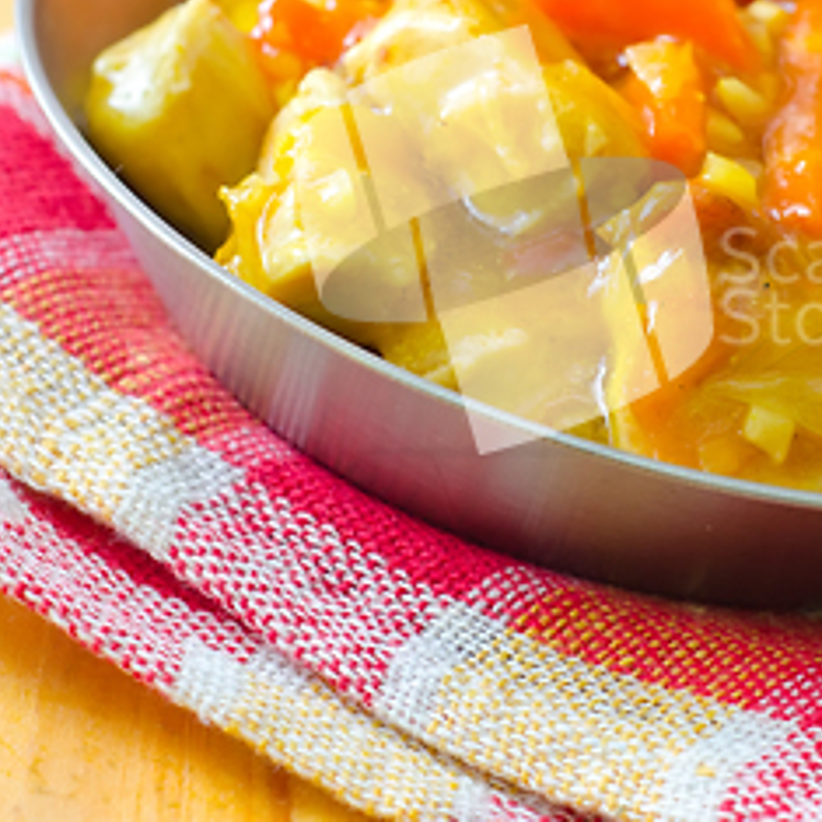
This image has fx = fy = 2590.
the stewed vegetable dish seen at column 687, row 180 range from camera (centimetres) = 32
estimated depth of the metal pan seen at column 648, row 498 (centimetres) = 29
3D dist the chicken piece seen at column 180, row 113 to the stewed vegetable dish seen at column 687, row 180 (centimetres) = 6
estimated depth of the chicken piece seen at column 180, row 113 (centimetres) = 33
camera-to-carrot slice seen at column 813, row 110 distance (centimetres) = 34
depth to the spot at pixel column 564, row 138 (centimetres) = 31
